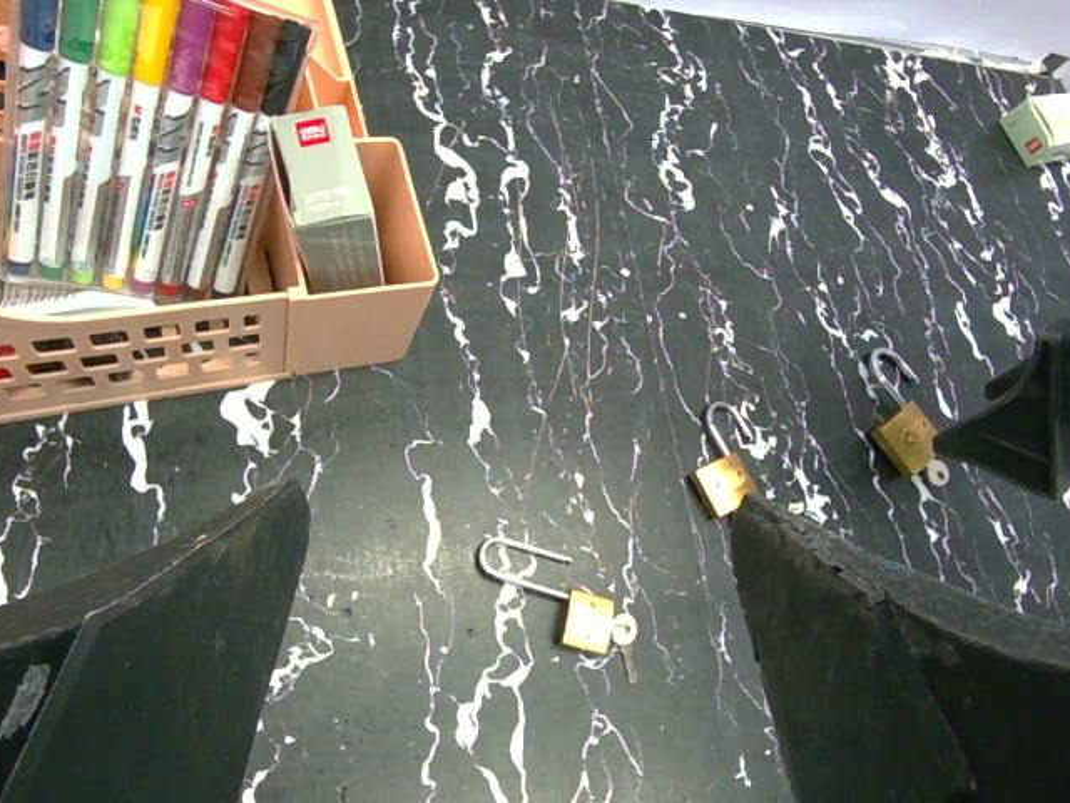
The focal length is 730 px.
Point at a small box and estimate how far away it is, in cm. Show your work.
Location: (1060, 126)
Edge pixels: (1054, 96), (1066, 157)
Size in the image = √((1066 - 1054)² + (157 - 96)²) = 62 px
Actual size ≈ 5.9 cm
Depth = focal length × actual size / size in the image = 730 × 5.9 / 62 = 69.5 cm
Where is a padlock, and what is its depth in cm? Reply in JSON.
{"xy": [721, 477], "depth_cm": 44.7}
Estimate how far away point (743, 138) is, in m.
0.580
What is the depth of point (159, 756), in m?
0.090
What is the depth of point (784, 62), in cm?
63.3
